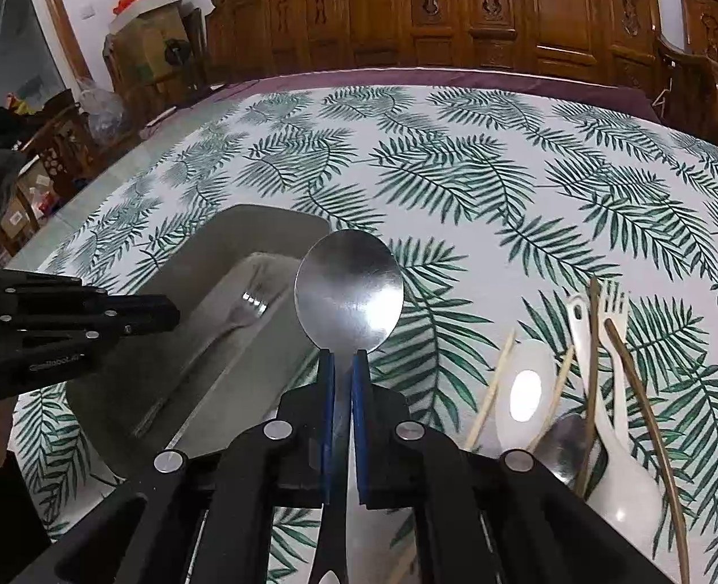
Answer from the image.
pixel (239, 475) further from lens than pixel (76, 454)
(yes/no)
no
Compared with pixel (450, 90), is pixel (423, 463) farther from the camera? (yes/no)
no
Depth to pixel (550, 17), please. Give it in centimetres. Just the number.
73.8
Is it pixel (171, 381) or pixel (239, 449) that's farther from the camera?
pixel (171, 381)
